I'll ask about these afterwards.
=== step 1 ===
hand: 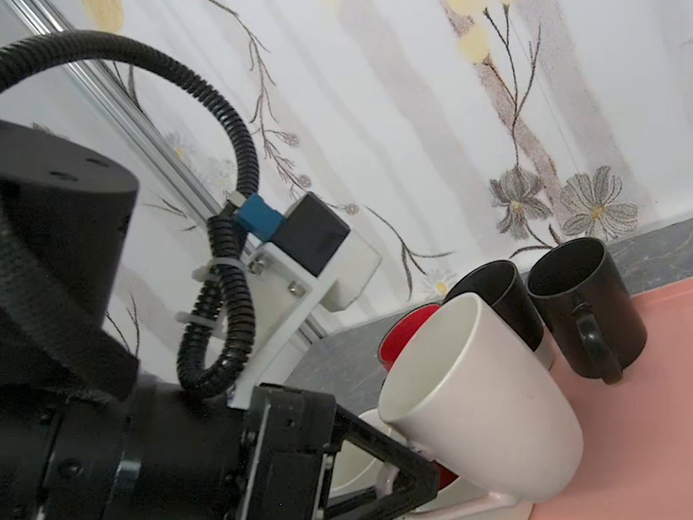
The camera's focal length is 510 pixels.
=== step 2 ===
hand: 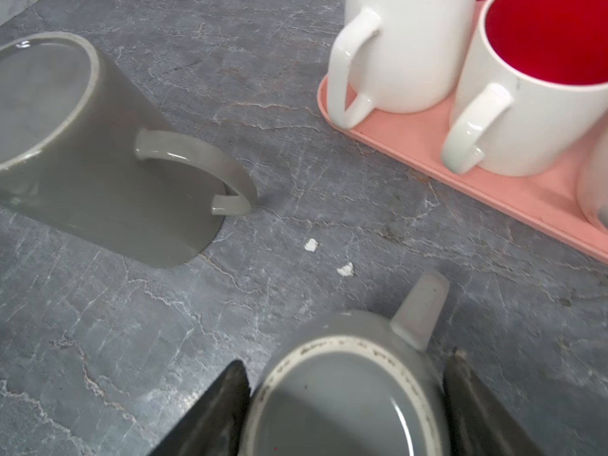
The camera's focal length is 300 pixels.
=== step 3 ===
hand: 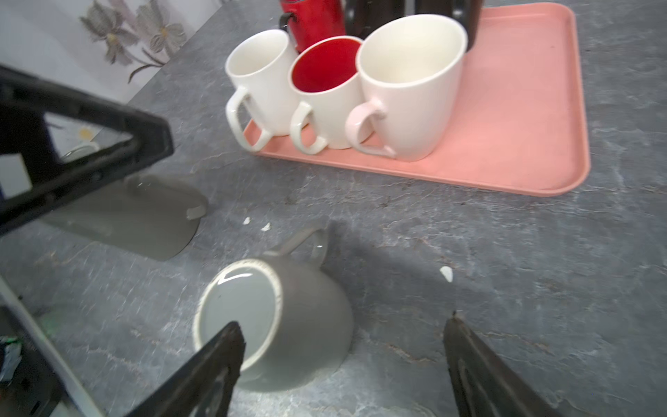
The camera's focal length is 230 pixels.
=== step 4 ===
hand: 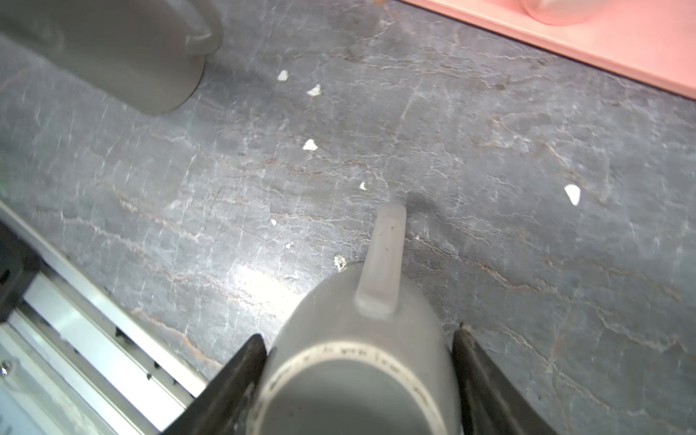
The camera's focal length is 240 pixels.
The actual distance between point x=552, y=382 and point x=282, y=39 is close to 29.2 cm.
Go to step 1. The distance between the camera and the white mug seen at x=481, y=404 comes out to 23.7 cm.
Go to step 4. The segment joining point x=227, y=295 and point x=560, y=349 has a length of 21.7 cm.
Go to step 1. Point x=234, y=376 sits 21.2 cm from the camera.
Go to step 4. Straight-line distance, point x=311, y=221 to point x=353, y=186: 3.8 cm.
